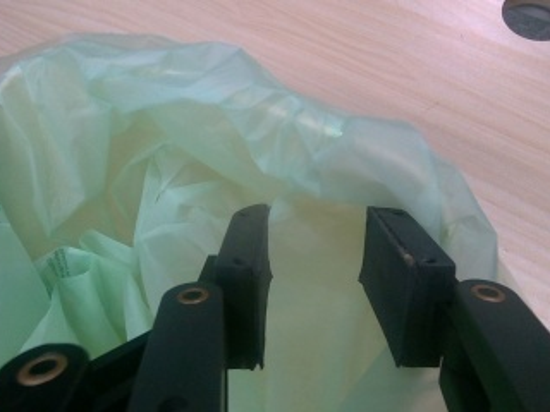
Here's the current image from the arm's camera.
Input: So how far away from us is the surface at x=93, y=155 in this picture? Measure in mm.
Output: 144mm.
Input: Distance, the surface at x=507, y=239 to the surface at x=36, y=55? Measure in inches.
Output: 9.9in.
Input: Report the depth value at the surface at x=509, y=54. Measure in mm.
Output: 254mm.
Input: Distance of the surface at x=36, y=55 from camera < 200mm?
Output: Yes.
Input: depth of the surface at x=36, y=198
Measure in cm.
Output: 14.1cm.
